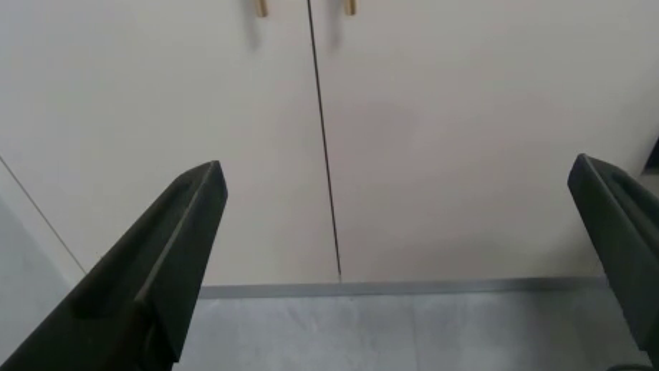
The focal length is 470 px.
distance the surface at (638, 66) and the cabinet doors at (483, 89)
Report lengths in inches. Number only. 6.4
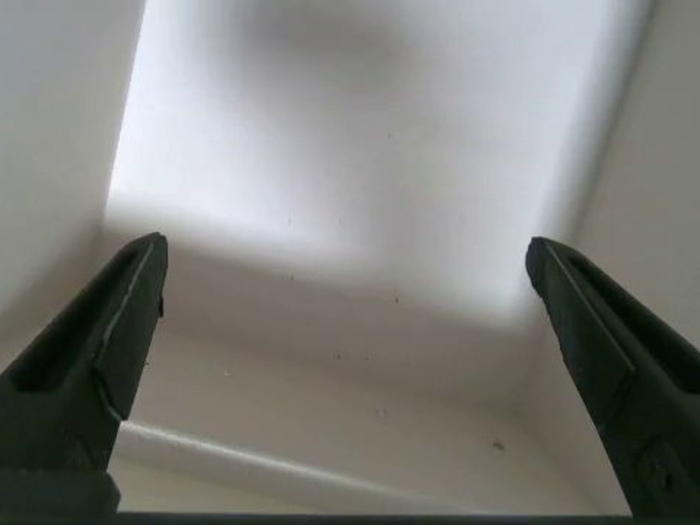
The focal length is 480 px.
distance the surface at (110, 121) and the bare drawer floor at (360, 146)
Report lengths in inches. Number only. 6.5
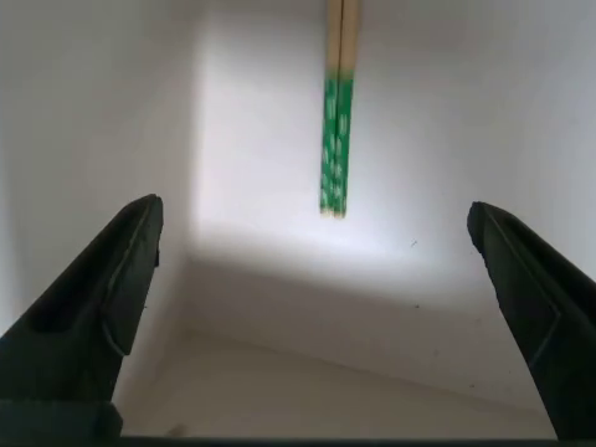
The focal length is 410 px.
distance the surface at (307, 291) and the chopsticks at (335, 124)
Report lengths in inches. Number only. 4.0
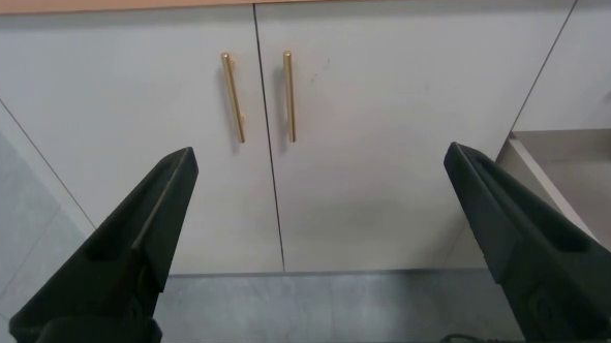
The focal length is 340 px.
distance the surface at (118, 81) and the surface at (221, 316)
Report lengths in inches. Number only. 25.0
